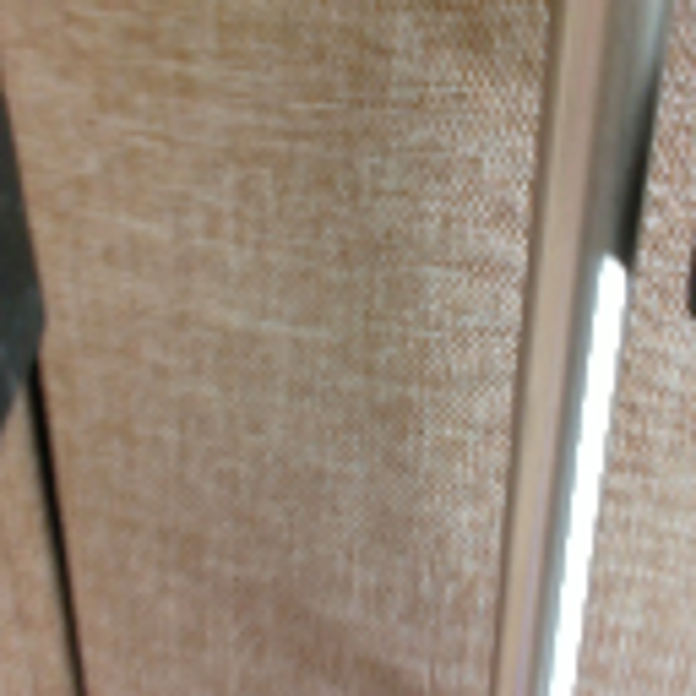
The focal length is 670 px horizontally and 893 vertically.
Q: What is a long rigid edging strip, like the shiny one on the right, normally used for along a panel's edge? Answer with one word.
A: Trim
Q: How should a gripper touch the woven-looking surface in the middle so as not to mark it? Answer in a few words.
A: Lightly, without scraping or snagging
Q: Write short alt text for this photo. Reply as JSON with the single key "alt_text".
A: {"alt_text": "Blurry close-up of a tan woven-textured surface with a shiny metallic strip on the right and dark shapes at the left edge"}
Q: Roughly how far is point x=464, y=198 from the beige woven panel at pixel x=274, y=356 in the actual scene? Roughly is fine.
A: It comes to 42 millimetres.
